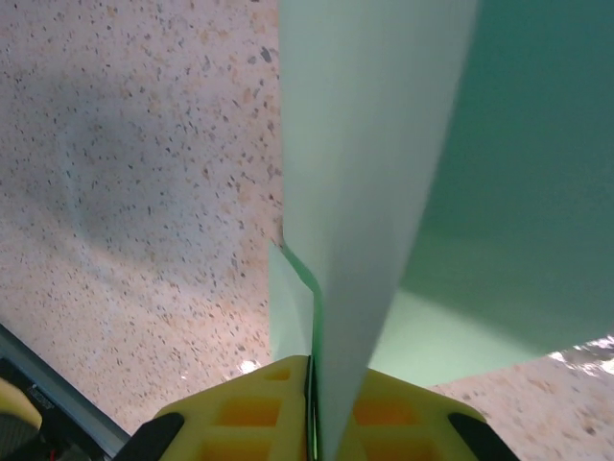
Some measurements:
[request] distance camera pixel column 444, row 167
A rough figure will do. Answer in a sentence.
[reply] That's 10 centimetres.
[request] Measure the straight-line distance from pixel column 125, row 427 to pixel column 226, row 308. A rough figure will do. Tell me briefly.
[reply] roughly 19 centimetres
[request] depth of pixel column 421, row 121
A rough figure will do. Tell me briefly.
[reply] Somewhere near 10 centimetres.
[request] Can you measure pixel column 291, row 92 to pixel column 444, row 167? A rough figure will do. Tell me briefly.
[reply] 5 centimetres or so.
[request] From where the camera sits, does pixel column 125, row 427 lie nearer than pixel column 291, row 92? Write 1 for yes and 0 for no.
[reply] 0
